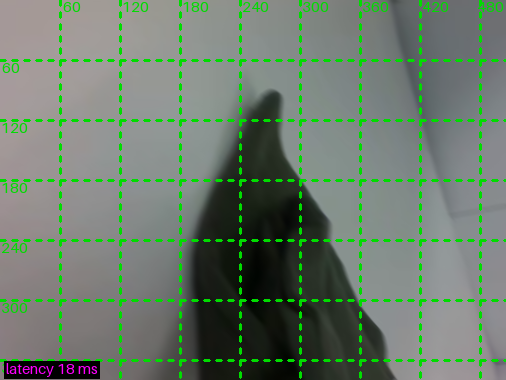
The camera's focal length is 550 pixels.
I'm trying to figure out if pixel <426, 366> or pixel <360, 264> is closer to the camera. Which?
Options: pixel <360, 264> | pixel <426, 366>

pixel <360, 264>

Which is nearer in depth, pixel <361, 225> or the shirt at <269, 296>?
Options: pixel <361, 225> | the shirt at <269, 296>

the shirt at <269, 296>

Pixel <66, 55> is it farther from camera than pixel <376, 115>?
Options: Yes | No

No

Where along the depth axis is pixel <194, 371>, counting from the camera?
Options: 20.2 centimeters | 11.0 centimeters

20.2 centimeters

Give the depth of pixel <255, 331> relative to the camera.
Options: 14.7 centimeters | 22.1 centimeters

22.1 centimeters

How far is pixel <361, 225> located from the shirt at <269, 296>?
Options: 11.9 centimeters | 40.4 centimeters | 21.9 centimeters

21.9 centimeters

